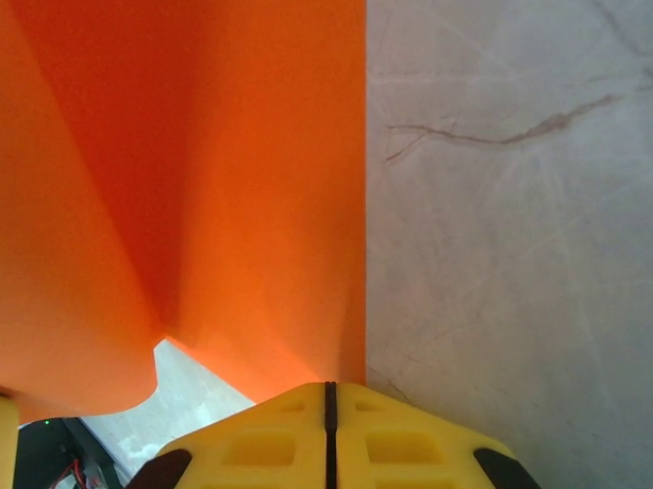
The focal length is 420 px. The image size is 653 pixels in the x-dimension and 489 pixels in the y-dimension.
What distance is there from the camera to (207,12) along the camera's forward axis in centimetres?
8.0

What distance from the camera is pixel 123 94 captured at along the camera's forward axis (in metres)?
0.100

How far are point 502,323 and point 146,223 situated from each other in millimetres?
98

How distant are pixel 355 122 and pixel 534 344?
0.044 m

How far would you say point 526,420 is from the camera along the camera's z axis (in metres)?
0.067

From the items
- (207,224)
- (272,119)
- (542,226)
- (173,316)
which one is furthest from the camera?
(173,316)

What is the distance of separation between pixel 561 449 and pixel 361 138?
59mm

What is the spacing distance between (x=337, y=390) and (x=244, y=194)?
0.047 m

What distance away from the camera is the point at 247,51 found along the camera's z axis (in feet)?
0.258

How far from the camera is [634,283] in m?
0.050

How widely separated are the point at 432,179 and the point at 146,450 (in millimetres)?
259

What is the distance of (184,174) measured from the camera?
0.345 ft

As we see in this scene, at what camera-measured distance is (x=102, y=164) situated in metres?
0.110

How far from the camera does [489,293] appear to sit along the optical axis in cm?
6.4

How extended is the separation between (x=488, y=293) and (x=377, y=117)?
1.28 inches

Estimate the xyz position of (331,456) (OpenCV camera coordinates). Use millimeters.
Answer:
(1, 35, 69)

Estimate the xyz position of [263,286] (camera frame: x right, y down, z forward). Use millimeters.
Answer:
(-16, 10, 103)

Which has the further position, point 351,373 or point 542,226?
point 351,373

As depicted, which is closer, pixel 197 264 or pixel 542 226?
pixel 542 226

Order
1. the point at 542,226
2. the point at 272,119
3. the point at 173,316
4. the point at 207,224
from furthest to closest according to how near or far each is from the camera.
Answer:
the point at 173,316
the point at 207,224
the point at 272,119
the point at 542,226

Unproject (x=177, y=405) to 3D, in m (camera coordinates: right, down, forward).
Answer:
(-0.065, 0.070, 0.181)

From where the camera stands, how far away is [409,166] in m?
0.066
